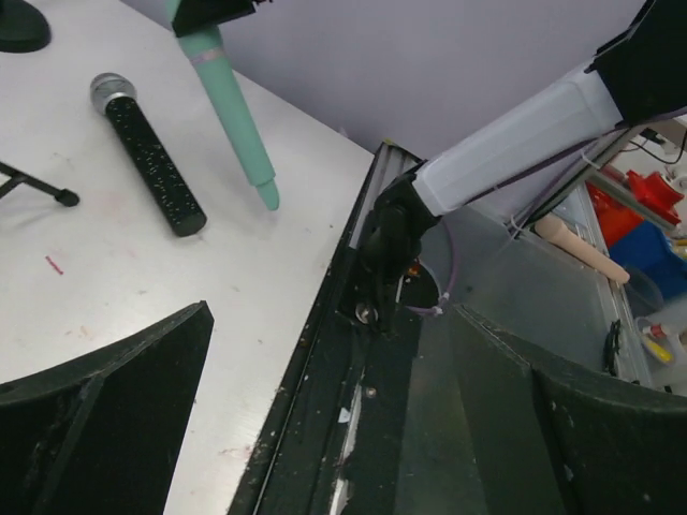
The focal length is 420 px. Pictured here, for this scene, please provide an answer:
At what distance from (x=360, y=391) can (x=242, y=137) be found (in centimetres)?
29.6

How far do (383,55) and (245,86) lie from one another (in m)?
0.232

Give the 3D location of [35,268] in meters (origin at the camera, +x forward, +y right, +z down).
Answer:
(0.377, -0.282, 0.006)

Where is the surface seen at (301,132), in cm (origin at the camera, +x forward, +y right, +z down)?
(68.5, -7.4, -21.2)

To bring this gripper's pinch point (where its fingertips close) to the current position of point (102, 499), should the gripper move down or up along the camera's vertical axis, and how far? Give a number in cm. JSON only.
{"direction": "down", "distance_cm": 2.9}

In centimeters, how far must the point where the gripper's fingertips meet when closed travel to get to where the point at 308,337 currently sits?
32.8

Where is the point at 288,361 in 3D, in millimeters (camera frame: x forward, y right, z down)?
(440, -61, 103)

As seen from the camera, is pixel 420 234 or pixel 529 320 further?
pixel 529 320

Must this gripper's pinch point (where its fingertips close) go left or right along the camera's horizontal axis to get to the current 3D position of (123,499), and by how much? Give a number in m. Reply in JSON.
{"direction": "left", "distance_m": 0.043}

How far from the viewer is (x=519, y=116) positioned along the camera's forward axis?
14.53 inches

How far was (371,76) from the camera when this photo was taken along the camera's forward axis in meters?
0.703

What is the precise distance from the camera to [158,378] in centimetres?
10.9

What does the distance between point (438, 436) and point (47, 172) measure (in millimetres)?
509

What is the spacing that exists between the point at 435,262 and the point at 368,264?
151 millimetres

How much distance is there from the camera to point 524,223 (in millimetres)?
783

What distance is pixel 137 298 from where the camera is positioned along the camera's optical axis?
1.327 feet

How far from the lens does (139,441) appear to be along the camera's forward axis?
99 mm

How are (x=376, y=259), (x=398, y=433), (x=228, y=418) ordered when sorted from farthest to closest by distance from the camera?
(x=376, y=259) > (x=398, y=433) > (x=228, y=418)

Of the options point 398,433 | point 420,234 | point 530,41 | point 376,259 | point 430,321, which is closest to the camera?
point 398,433

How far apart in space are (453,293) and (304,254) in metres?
0.235

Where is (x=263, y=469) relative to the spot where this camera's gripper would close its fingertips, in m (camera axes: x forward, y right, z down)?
(0.219, -0.067, 0.164)

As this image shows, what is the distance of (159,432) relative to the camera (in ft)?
0.359

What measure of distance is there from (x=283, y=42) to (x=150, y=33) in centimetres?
20.9

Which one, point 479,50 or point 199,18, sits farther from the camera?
point 479,50

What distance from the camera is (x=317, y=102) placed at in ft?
2.479

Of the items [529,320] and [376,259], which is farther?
[529,320]

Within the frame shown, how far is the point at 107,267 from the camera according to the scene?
408 mm
